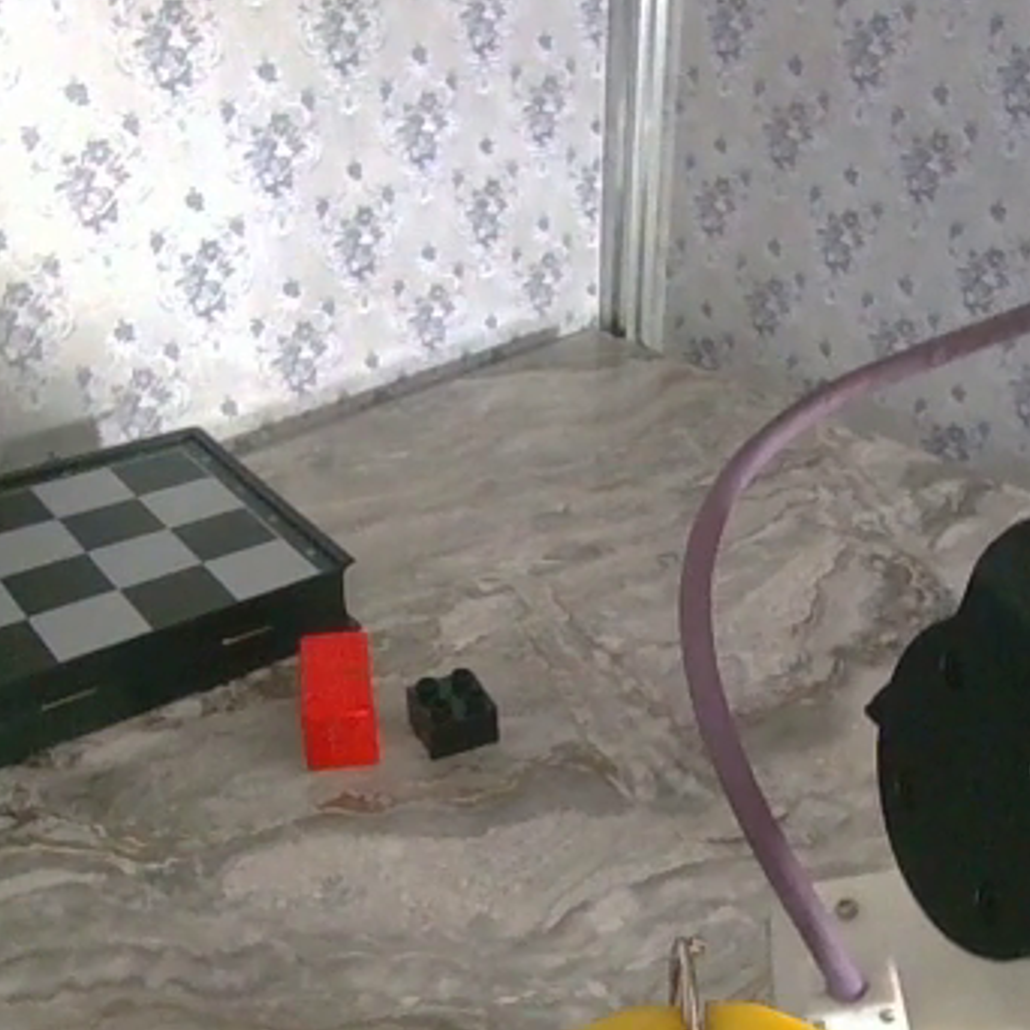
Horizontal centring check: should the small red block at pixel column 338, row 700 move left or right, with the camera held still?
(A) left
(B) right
(B) right
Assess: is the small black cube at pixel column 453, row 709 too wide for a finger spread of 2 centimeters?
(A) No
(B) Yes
(B) Yes
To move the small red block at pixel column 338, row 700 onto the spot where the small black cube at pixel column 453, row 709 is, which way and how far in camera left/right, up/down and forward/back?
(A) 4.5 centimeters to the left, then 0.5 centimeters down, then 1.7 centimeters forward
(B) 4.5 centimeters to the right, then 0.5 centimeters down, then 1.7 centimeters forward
(B) 4.5 centimeters to the right, then 0.5 centimeters down, then 1.7 centimeters forward
